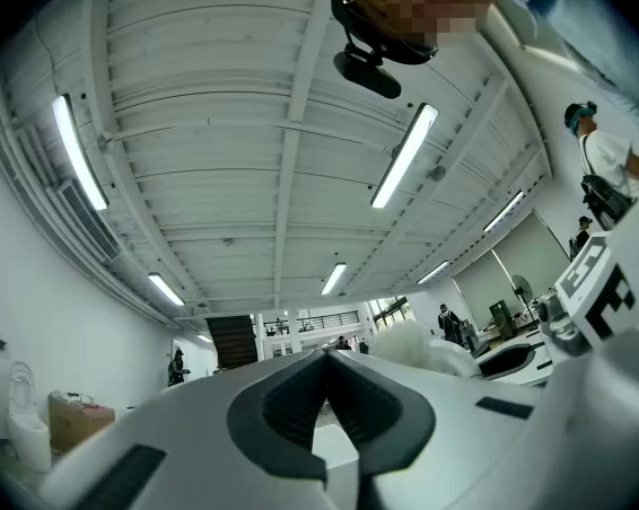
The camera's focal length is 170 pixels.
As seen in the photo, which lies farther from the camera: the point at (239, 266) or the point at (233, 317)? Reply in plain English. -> That would be the point at (233, 317).
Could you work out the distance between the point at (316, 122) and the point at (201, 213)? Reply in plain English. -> About 1.65 m.
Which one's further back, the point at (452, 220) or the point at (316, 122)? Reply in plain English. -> The point at (452, 220) lies farther out.
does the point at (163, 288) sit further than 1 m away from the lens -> yes
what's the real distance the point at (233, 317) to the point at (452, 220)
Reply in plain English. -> That's roughly 5.87 m.
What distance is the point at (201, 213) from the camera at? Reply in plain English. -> Looks like 1.83 m.
